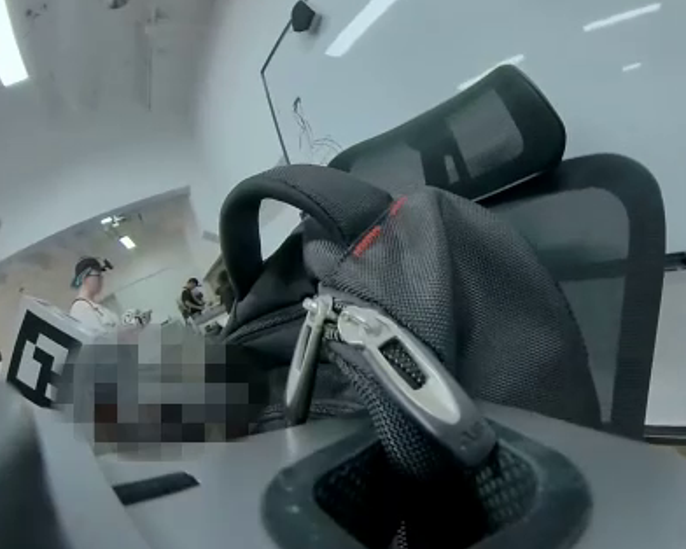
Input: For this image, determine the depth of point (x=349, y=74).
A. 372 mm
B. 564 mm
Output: B
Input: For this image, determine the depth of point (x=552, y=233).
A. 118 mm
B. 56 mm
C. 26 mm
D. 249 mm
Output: D
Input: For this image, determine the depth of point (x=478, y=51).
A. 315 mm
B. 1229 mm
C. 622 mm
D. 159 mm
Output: A
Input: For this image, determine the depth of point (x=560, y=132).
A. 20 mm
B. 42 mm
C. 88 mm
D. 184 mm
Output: D
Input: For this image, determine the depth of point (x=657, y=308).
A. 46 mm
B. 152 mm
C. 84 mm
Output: B
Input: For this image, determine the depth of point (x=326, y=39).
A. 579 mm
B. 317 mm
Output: A
